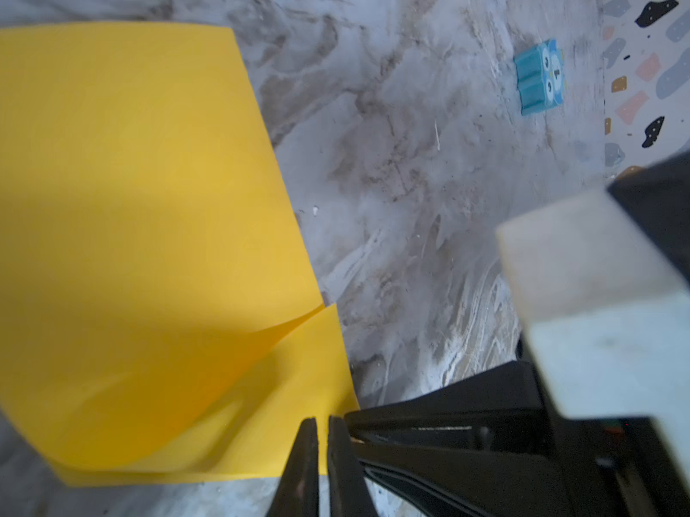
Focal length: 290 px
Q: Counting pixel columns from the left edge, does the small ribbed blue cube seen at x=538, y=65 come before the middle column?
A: no
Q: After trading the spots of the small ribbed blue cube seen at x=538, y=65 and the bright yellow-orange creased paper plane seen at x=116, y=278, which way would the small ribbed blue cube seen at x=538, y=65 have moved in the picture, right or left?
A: left
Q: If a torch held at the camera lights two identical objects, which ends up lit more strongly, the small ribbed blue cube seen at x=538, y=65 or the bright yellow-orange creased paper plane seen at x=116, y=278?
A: the bright yellow-orange creased paper plane
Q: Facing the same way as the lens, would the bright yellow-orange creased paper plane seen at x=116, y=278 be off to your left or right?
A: left
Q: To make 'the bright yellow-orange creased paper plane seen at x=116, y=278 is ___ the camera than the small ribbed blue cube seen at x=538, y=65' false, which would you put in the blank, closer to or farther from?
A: farther from
